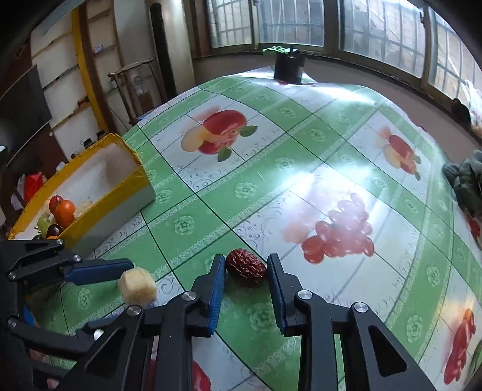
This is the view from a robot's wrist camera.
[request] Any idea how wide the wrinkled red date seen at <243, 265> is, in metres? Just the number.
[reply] 0.018
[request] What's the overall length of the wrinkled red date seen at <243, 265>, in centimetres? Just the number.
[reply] 2.8
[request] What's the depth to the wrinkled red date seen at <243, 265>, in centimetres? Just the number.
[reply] 11.4
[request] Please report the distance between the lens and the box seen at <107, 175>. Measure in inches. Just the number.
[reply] 8.3
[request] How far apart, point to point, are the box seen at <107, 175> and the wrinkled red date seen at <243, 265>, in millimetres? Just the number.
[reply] 233
